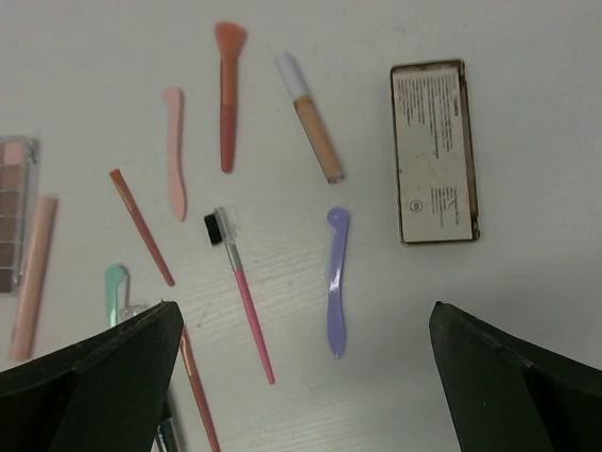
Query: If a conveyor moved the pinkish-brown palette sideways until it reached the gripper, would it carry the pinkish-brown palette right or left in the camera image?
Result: Right
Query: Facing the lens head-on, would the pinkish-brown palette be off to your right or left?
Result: Right
